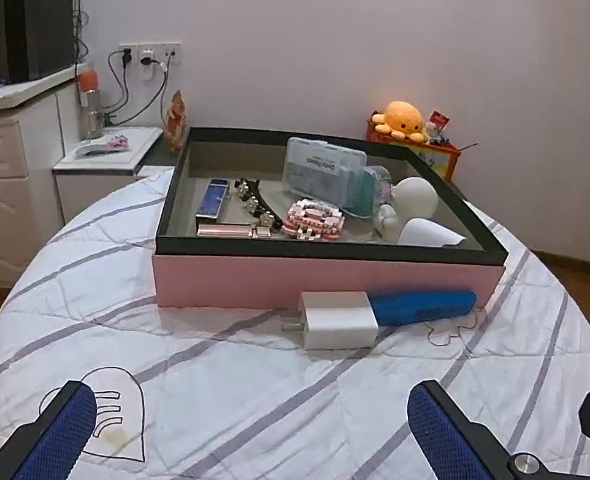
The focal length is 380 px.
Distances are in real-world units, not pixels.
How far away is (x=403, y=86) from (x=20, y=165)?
138.1 cm

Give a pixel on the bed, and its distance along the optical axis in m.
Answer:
(257, 453), 0.176 m

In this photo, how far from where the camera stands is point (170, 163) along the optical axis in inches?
47.68

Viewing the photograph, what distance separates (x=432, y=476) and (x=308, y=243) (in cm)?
16.7

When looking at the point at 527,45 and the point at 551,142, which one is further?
the point at 551,142

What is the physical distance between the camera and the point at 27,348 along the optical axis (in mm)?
197

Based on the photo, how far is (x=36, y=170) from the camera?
957mm

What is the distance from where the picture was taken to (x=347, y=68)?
133.0 centimetres

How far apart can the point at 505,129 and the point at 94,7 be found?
177.0 cm

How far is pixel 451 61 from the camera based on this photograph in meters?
1.32

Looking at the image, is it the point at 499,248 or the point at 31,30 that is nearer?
the point at 499,248

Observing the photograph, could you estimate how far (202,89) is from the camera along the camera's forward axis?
1.33 meters

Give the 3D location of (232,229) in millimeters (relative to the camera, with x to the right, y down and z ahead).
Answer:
(-44, -8, 269)

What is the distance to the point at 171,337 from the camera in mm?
234

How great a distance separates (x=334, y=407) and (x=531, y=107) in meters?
1.77

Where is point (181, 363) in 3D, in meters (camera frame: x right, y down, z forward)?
(-0.070, 0.076, 0.218)

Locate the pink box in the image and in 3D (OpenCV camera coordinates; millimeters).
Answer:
(318,283), at (17, 31, 268)

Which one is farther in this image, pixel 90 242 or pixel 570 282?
pixel 570 282

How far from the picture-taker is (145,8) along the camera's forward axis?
44.45 inches
